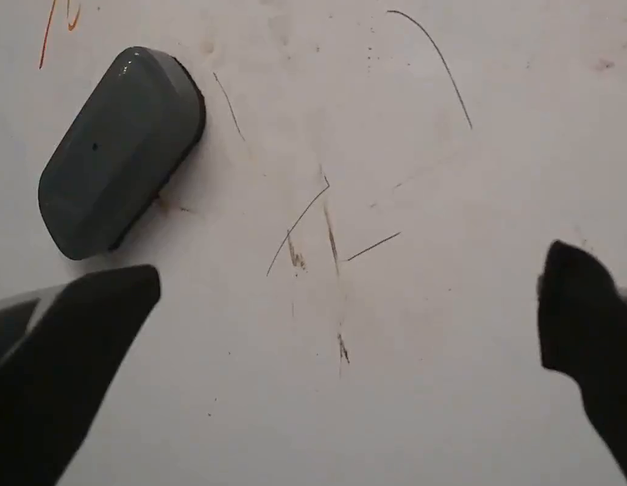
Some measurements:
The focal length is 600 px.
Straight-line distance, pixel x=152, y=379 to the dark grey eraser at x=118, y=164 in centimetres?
12.1

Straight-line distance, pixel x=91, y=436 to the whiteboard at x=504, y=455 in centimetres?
25.4

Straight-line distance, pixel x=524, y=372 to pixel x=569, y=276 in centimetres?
13.4

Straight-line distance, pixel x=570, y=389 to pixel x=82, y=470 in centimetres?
30.7

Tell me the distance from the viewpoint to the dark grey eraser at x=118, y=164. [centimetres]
28.8

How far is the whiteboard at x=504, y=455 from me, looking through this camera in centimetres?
23.2

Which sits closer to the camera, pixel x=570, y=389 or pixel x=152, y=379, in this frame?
pixel x=570, y=389

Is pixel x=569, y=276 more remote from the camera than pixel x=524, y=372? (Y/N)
N

